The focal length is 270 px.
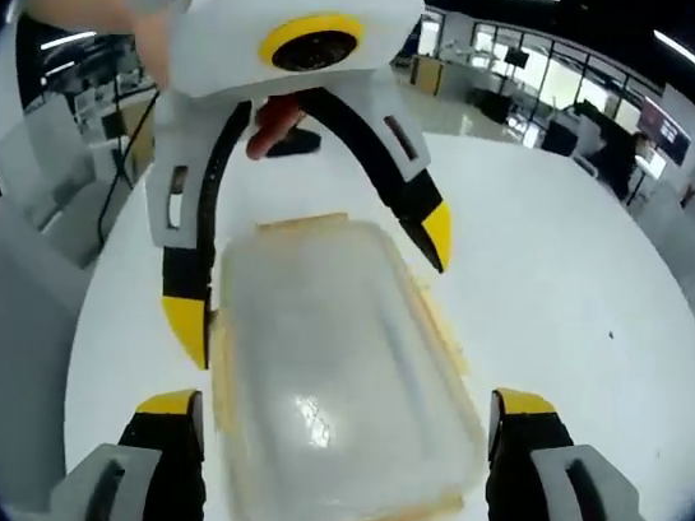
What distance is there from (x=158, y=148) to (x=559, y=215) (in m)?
0.531

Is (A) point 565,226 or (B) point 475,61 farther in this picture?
(B) point 475,61

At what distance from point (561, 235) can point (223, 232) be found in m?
0.475

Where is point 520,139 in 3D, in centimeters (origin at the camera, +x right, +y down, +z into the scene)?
(252.4, -178.0, 305.7)

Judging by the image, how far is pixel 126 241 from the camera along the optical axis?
252 millimetres

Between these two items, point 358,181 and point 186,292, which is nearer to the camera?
point 186,292

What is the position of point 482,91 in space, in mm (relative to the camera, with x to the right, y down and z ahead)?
(2273, -2865, 3471)

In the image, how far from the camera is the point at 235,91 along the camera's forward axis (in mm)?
75

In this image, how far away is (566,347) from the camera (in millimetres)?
200

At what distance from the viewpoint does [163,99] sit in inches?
2.75

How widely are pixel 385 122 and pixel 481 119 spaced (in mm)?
4366

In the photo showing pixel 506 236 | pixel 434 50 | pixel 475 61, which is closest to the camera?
pixel 506 236

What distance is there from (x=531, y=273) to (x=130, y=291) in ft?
1.441

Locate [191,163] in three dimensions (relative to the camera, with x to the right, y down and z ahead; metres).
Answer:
(-0.060, -0.038, 0.087)

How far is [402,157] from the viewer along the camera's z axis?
122mm

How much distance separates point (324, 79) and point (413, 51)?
18.161 feet

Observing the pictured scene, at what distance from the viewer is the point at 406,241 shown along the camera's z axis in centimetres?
28.0

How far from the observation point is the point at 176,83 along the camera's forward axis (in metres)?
0.051

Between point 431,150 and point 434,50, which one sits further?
point 434,50

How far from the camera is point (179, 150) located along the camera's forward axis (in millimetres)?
83

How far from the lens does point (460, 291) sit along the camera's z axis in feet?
0.791

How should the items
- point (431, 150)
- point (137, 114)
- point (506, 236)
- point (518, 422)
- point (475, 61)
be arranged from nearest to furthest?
point (518, 422), point (506, 236), point (431, 150), point (137, 114), point (475, 61)

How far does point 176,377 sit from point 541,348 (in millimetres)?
319
